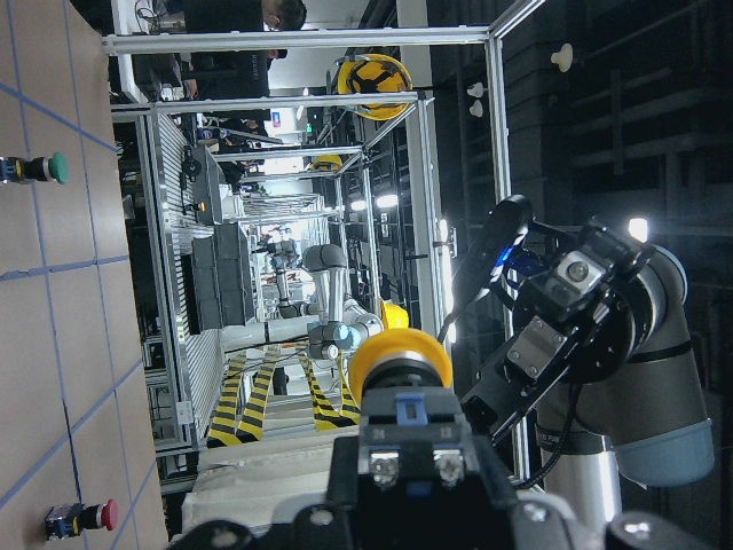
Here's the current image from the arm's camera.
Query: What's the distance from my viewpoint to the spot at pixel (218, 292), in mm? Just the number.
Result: 2015
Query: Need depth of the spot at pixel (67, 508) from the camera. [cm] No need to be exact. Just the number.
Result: 70
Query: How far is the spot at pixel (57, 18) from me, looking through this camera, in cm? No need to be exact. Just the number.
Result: 91
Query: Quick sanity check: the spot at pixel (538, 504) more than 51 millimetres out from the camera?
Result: Yes.
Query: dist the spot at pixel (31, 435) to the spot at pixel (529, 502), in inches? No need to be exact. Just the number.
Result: 29
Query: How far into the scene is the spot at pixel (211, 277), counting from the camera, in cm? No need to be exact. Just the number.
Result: 201
